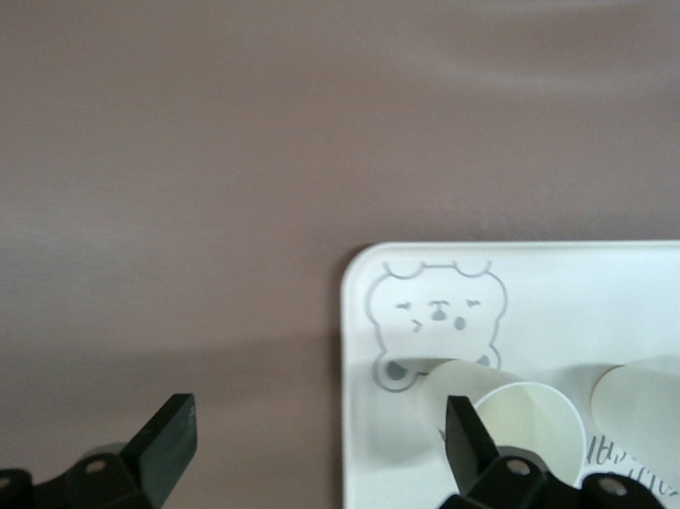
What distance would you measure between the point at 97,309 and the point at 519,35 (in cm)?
34.5

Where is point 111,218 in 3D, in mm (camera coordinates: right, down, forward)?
(-143, -22, 268)

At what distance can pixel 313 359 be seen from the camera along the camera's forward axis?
287 mm

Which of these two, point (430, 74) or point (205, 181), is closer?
point (205, 181)

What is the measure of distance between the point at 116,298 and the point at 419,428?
0.717ft

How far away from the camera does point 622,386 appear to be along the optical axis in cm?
29.2

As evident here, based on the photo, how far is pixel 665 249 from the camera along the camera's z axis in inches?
12.73

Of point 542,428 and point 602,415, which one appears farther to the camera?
point 602,415

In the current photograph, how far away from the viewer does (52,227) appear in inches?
10.33

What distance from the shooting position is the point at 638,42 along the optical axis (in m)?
0.322

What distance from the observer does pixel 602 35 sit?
1.040 ft

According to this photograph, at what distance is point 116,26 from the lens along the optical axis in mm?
267

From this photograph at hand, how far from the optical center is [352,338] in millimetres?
287

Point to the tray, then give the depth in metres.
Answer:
(586, 308), 0.314 metres

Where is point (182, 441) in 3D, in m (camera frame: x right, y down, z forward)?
(-0.052, 0.062, 0.140)

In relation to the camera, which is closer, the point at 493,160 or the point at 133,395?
the point at 133,395

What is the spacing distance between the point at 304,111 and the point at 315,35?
0.170 ft

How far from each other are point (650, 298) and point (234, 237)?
1.035 feet
